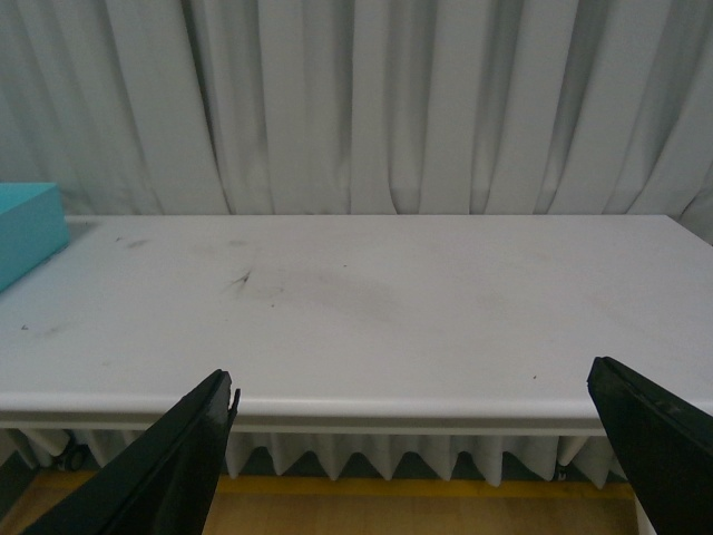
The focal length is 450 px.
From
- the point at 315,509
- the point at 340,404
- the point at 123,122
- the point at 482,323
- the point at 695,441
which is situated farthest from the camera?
the point at 315,509

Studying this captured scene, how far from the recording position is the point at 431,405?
43.2 cm

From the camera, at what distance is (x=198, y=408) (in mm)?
85

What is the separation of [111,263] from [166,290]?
14.5 centimetres

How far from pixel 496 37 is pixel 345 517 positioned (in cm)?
87.7

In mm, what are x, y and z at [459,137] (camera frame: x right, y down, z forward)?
(162, -214, 700)

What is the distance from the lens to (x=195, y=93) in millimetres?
669

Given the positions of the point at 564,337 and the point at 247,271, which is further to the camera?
the point at 247,271

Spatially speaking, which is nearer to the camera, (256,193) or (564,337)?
(564,337)

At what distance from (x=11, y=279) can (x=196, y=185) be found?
0.29m

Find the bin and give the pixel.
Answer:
(28,229)

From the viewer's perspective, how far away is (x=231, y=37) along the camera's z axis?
606 millimetres

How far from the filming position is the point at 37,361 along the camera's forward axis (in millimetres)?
495

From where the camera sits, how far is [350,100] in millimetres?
675

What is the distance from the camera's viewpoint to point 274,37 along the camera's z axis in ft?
2.00

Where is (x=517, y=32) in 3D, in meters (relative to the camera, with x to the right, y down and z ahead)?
(0.220, -0.330, 0.604)

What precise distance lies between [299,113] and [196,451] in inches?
25.52

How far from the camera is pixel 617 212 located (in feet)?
2.51
